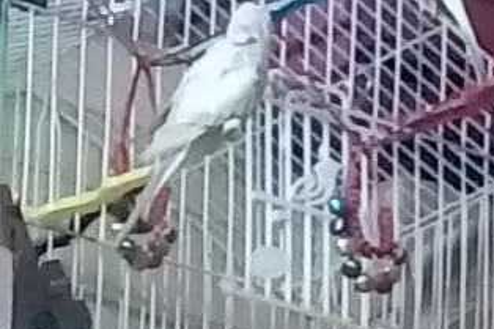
By my estimate, the surface at [348, 126] is 2.6 metres from the camera.
In camera coordinates, the surface at [367, 161] has a depth of 2.6 metres.
From the viewpoint of this photo, the bird perched on cage top at [210, 101] is 2.5 metres away.
The distance between the camera and the surface at [442, 36] comes out to 2.7 metres.
